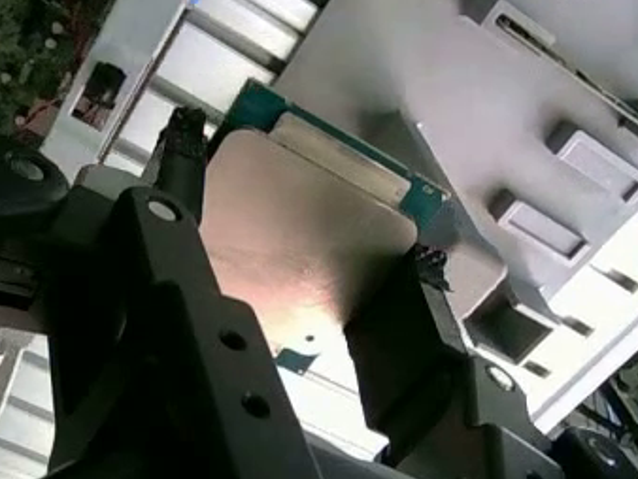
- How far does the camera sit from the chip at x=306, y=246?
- 14.4 centimeters
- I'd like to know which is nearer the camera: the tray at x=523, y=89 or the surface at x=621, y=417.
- the tray at x=523, y=89
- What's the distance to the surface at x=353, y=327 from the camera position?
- 15.4 centimeters
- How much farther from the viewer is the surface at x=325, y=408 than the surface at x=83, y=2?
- 17.2 centimeters
